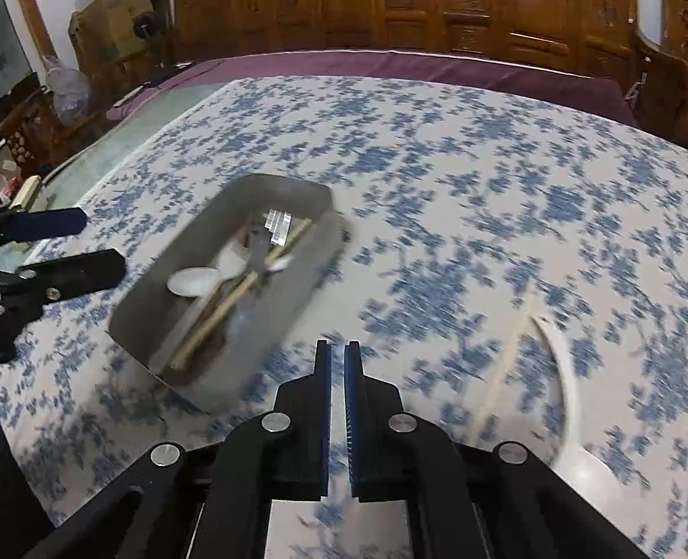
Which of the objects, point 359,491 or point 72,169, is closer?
point 359,491

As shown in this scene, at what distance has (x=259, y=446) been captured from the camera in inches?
2.79

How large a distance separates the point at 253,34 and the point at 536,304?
1.613 m

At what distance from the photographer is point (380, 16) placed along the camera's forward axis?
1.011m

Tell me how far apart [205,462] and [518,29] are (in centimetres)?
127.4

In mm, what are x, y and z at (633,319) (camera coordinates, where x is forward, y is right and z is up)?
(227, 249, -37)

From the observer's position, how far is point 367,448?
7.5 cm

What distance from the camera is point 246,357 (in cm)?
23.6

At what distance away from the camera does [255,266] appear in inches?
12.29

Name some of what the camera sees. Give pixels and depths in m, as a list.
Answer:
- tray [154, 298]: 0.283 m
- loose spoon [571, 396]: 0.205 m

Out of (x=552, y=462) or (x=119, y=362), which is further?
(x=119, y=362)

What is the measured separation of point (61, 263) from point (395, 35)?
1.298 m

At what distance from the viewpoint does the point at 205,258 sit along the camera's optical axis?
0.330 meters

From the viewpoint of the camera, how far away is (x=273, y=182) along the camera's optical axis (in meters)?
0.332

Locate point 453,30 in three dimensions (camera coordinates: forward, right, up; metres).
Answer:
(0.930, 0.376, 0.826)

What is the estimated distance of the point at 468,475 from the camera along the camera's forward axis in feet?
0.221

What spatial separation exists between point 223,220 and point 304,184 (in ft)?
0.304

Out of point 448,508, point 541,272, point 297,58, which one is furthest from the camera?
point 297,58
